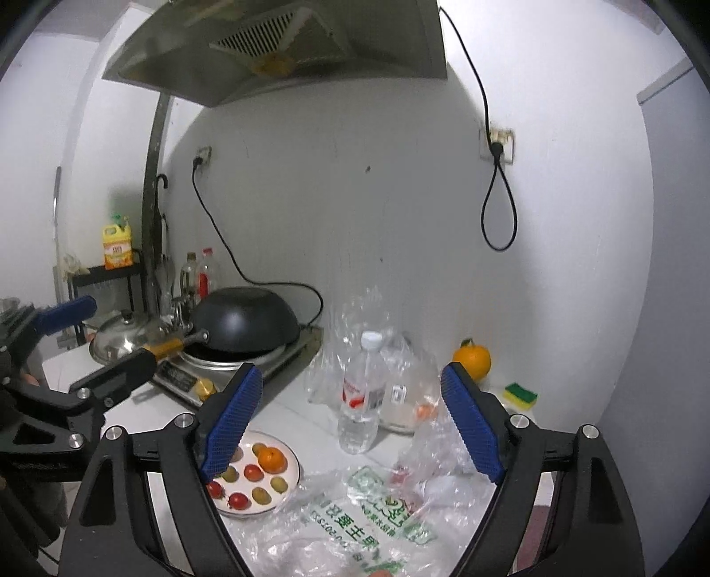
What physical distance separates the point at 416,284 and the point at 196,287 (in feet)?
2.320

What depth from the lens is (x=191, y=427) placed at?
0.228 feet

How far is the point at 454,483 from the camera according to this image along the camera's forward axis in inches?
11.46

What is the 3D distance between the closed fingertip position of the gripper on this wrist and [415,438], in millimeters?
311

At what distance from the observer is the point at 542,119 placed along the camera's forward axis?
47.5 cm

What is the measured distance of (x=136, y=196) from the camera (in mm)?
898

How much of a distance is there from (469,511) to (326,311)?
0.632 m

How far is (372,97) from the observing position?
24.50 inches

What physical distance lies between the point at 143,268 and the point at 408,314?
3.599ft

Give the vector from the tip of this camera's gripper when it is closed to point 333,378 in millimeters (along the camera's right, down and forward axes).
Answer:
(-34, 129, 366)

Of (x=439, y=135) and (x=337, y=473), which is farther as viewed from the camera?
(x=439, y=135)

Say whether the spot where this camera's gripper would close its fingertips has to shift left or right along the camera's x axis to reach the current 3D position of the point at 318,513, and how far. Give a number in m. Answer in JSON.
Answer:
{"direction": "left", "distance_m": 0.048}

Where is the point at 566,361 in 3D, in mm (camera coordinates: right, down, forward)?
(596, 197, 565)

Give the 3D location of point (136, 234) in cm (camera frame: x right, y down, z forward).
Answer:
(-95.6, -24.8, 92.5)

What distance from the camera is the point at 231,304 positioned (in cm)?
60.3

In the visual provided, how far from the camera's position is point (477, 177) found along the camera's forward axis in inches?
22.86

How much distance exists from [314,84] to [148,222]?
0.880 meters

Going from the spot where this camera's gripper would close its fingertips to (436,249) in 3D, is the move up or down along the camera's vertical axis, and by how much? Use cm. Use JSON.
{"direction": "up", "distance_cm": 13.7}

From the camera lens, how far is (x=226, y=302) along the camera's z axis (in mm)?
604

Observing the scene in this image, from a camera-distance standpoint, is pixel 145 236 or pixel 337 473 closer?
pixel 337 473

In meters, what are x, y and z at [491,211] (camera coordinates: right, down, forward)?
(0.342, -0.191, 0.586)

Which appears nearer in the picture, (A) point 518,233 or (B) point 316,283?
(A) point 518,233

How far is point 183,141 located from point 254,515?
128.7cm

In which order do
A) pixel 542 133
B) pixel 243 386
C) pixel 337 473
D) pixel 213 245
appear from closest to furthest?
pixel 243 386 → pixel 337 473 → pixel 542 133 → pixel 213 245

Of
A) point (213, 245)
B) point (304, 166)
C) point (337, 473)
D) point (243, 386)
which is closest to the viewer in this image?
point (243, 386)

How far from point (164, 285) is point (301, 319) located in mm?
693

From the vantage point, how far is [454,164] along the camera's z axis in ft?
1.951
